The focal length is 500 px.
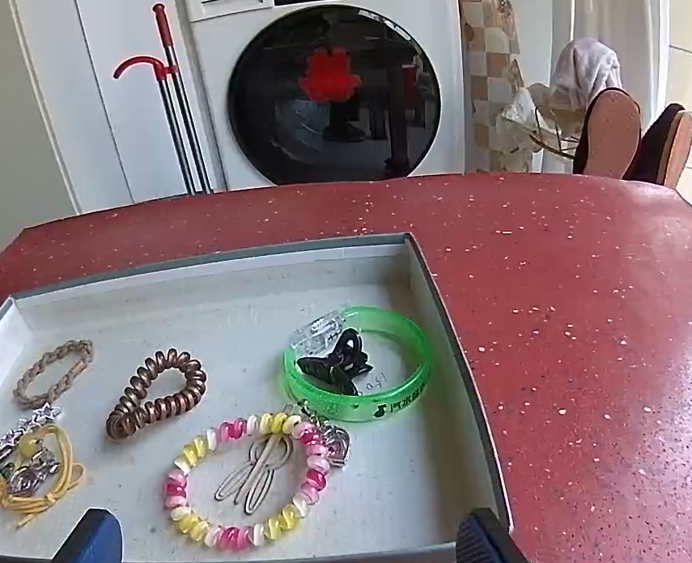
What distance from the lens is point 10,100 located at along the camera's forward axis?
2.555 feet

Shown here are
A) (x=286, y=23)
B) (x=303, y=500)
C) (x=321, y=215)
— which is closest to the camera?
(x=303, y=500)

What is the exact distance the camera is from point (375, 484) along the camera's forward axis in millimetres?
196

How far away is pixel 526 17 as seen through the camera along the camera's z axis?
111.9 centimetres

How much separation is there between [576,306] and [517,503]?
0.157 metres

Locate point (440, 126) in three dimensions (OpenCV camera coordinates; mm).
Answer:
(236, -386, 1177)

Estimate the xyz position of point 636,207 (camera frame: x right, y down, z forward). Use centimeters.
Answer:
(28.1, -8.5, 42.3)

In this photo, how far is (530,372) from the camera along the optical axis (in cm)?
25.2

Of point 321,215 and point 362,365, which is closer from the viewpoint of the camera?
point 362,365

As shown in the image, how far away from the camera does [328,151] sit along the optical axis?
3.910 ft

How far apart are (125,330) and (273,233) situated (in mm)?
152

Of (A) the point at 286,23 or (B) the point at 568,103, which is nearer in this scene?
(B) the point at 568,103

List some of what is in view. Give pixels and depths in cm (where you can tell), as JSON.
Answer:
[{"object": "red speckled table", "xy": [665, 399], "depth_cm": 22.7}, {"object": "green bangle", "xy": [355, 377]}, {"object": "pink-yellow bead bracelet", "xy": [246, 480]}, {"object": "brown coil tie", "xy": [157, 393]}, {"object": "grey tray", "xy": [471, 415], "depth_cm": 19.3}, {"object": "beige braided band", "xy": [52, 373]}]

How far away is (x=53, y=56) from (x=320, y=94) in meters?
0.597

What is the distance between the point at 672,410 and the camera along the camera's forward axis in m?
0.220

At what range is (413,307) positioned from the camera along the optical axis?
297 millimetres

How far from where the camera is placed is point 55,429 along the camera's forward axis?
0.219 metres

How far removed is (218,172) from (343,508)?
1.133 metres
